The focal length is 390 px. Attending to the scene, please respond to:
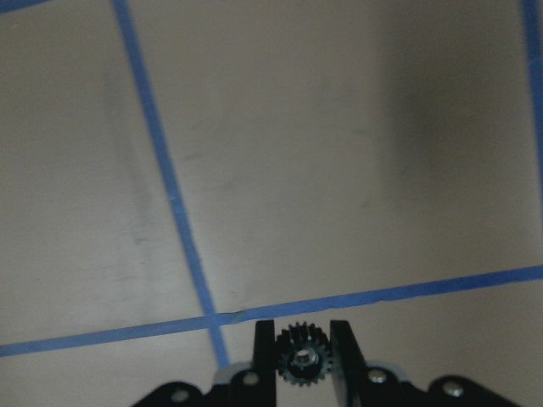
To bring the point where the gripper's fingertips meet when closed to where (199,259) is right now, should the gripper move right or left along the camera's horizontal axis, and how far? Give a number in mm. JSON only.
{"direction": "left", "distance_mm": 64}

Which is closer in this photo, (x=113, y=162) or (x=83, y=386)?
(x=113, y=162)

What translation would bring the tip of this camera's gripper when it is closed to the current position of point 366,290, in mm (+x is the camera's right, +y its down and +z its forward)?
(53, 3, 116)

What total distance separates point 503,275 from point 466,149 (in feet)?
0.297

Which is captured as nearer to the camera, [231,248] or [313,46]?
[313,46]

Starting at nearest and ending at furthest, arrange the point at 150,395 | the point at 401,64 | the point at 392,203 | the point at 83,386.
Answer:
the point at 150,395 < the point at 401,64 < the point at 392,203 < the point at 83,386

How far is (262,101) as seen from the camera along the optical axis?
25.2 centimetres

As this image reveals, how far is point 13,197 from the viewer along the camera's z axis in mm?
281

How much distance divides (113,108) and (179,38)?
0.064 metres

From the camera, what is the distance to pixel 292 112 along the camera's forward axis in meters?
0.252

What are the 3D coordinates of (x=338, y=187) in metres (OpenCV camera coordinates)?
(0.043, -0.010, 0.261)

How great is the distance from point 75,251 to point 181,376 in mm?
124

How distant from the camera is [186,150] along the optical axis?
26.3 centimetres

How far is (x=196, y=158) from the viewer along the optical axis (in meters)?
0.264

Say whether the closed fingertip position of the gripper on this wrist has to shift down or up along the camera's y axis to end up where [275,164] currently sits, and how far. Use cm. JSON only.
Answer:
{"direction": "up", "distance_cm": 8.4}

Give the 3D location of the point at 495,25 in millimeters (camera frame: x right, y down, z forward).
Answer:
(131, -105, 231)

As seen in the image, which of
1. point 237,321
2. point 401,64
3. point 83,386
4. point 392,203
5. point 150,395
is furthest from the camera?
point 83,386

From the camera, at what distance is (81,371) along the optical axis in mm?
311

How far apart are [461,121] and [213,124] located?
0.156 metres

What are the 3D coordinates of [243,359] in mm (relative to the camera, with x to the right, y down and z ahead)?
(-23, 118, 297)

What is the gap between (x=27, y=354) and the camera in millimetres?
311

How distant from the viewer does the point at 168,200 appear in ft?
0.893

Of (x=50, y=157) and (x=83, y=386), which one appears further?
(x=83, y=386)

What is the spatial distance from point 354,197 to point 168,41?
6.11 inches

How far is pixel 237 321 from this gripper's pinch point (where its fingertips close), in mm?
138

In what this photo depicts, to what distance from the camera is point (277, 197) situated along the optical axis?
0.266m

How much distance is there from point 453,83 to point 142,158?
0.671 ft
